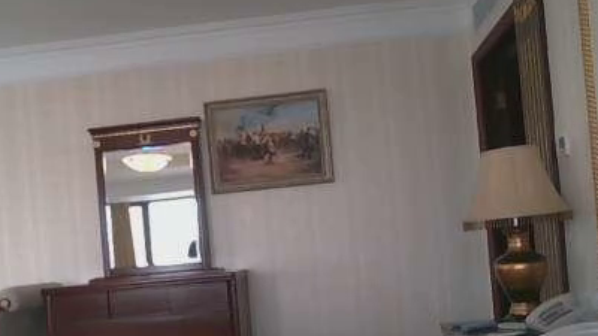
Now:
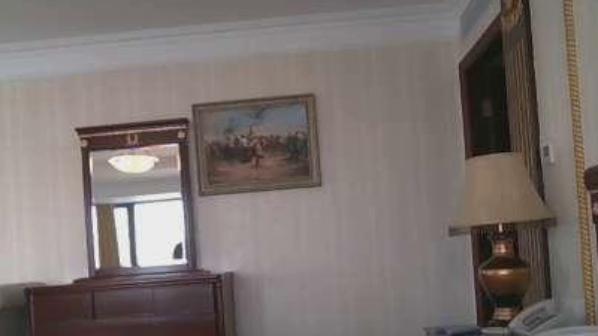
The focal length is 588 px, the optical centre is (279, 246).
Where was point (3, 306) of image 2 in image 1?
[20, 307]
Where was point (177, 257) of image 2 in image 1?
[191, 256]
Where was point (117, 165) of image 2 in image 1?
[130, 164]
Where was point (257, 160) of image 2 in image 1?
[270, 157]
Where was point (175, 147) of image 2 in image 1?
[188, 145]
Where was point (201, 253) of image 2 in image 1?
[215, 251]
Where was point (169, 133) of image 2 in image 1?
[181, 132]
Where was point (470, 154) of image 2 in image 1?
[484, 147]
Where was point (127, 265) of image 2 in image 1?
[143, 264]
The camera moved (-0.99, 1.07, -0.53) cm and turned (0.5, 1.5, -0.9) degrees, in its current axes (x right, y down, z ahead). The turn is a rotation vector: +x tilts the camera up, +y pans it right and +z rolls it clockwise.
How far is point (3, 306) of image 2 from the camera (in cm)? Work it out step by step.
In image 1: (20, 307)
Lens distortion: small
Corrected for the turn = (20, 307) rotated by (-0.5, -1.5, 0.9) degrees = (0, 309)
Shift in x = 0 - 3 = -3 px, too small to triangulate
Depth by eye: about 316.8 cm
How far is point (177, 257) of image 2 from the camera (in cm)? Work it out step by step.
In image 1: (191, 256)
Lens distortion: small
Corrected for the turn = (191, 256) rotated by (-0.5, -1.5, 0.9) degrees = (175, 260)
Shift in y = 260 - 257 = 3 px, too small to triangulate
Depth by eye: about 377.2 cm
